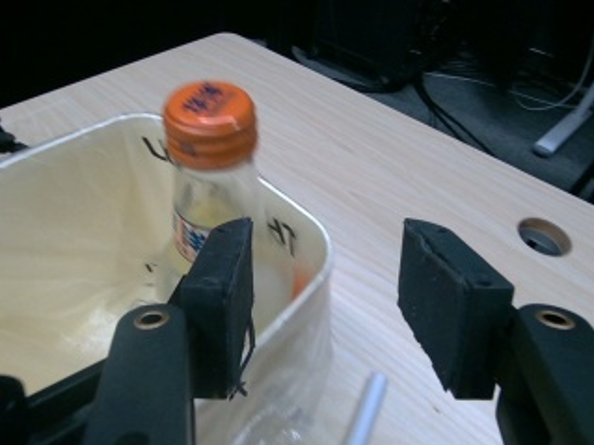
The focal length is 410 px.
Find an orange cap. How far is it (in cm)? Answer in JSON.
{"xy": [209, 108], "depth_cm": 11.6}
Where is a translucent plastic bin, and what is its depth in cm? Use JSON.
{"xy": [30, 242], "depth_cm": 22.5}
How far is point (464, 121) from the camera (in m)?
1.640
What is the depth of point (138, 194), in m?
0.263
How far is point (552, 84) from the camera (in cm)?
189.9
